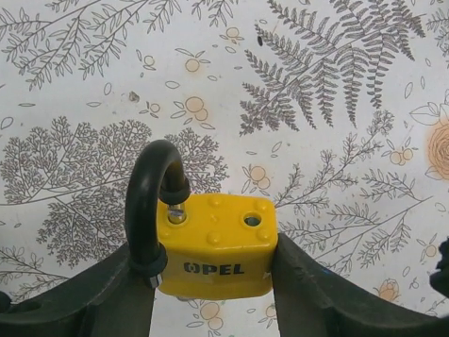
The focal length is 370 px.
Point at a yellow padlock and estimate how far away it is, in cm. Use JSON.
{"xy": [220, 249], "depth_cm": 12.1}
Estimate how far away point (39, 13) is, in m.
0.208
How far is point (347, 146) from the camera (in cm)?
25.5
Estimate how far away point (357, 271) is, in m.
0.263
